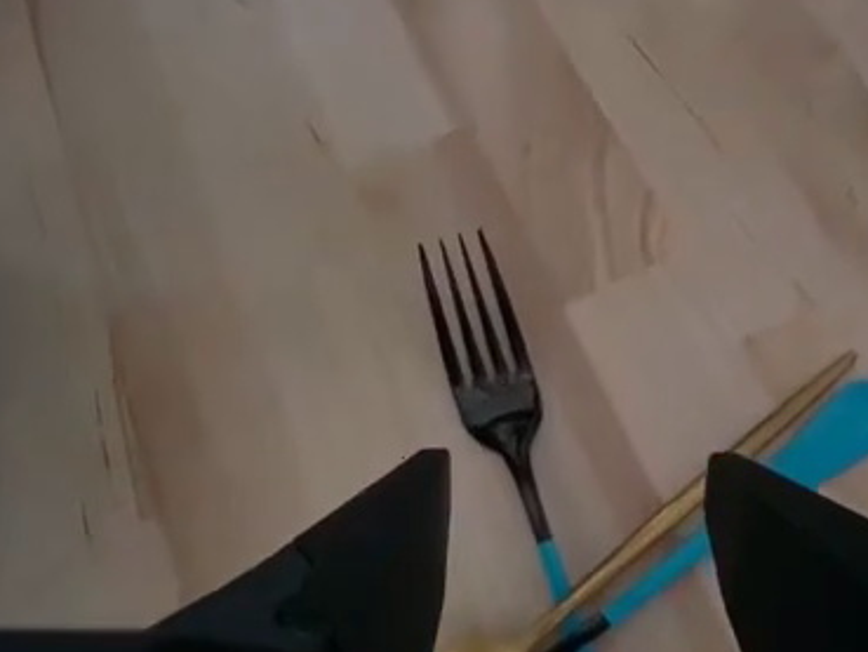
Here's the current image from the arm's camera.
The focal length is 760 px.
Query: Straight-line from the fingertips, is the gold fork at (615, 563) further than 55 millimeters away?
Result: Yes
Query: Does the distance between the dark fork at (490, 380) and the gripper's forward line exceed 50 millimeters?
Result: No
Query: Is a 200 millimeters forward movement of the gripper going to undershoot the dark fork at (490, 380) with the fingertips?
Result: No
